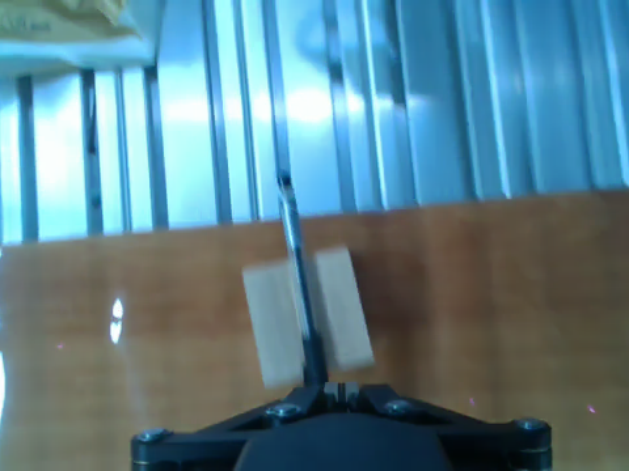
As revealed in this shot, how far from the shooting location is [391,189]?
37.8 centimetres

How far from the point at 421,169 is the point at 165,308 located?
0.600 feet

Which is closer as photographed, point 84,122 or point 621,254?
point 621,254

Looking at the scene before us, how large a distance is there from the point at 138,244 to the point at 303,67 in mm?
154

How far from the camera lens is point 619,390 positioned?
358mm

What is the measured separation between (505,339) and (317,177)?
156 mm

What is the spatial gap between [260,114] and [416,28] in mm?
117

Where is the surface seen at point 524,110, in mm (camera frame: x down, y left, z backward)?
(-82, -138, -380)

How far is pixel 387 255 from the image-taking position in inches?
14.61

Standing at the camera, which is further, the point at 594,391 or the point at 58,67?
the point at 58,67

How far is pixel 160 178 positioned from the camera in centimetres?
38.4

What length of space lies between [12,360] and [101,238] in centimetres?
8.9

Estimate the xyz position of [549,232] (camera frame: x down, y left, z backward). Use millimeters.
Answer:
(-2, -149, -368)

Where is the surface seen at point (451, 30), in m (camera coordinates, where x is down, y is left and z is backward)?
(-0.135, -0.090, -0.385)

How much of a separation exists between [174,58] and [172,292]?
15.1cm

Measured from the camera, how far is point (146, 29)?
0.378 metres

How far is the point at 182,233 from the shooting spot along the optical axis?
1.236 ft

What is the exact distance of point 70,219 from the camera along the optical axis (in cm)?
38.3

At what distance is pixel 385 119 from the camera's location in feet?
1.255

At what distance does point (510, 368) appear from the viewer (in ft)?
1.187
